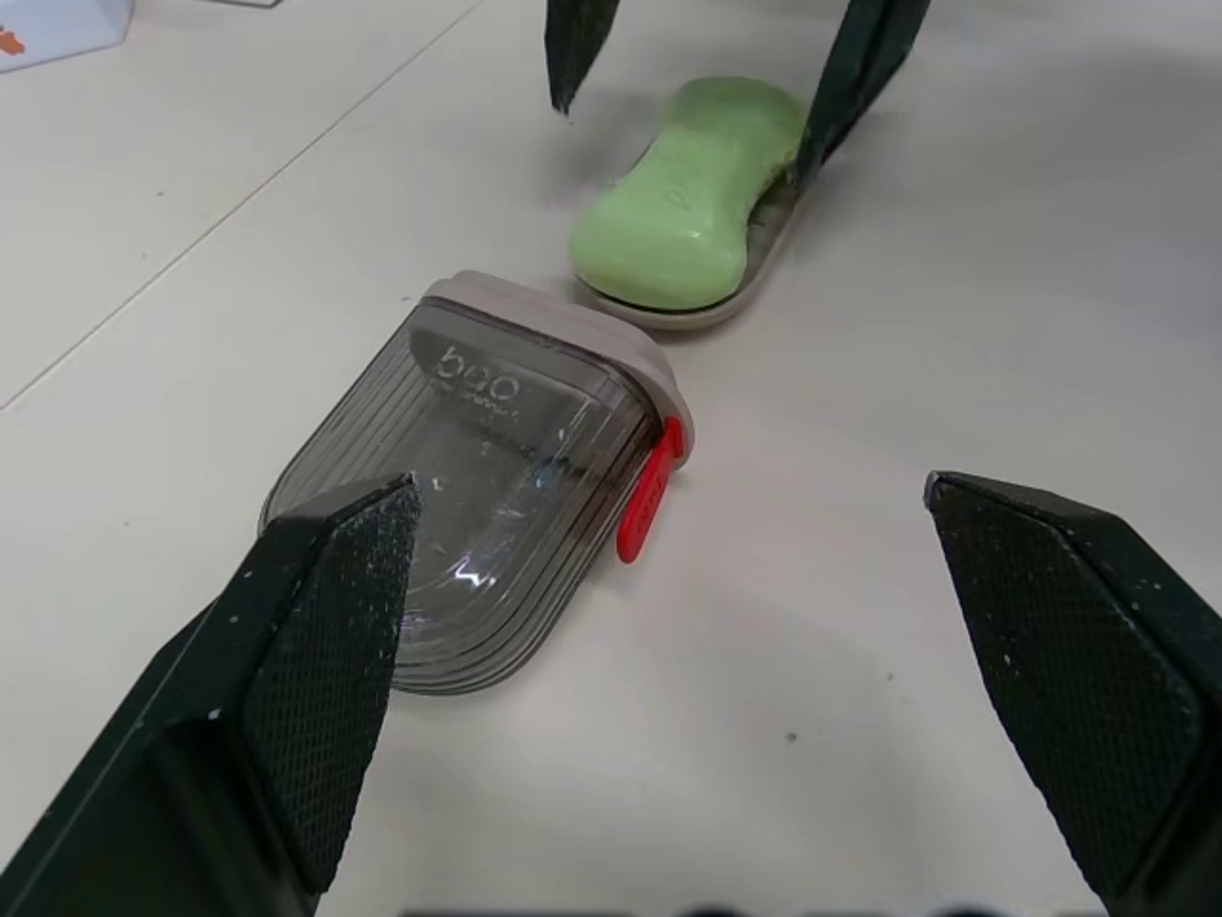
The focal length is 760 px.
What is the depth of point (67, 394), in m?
0.216
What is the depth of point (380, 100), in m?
0.291
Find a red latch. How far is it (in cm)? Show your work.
Position in the image: (650, 503)
Edges: (620, 558), (678, 419)
Apparent size = sqrt((678 - 620)^2 + (558 - 419)^2) = 151 px
Actual size ≈ 3.3 cm
Distance = focal length * actual size / apparent size = 760 * 3.3 / 151 = 16.6 cm
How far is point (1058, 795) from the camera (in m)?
0.075
